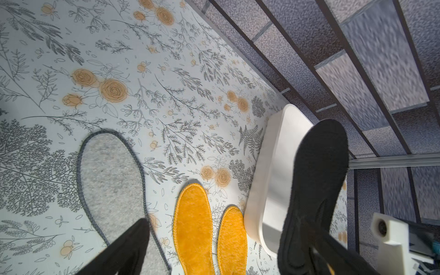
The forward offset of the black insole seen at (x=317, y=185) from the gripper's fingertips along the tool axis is 11.2 cm.
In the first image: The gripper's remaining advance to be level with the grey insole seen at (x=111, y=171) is 12.5 cm.
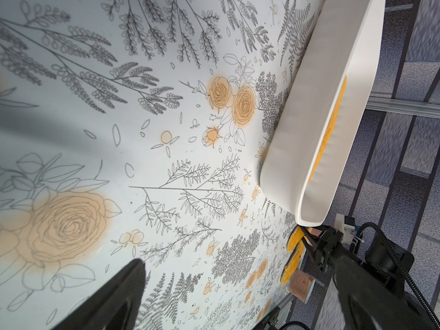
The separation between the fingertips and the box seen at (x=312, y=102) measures 21.1 cm.
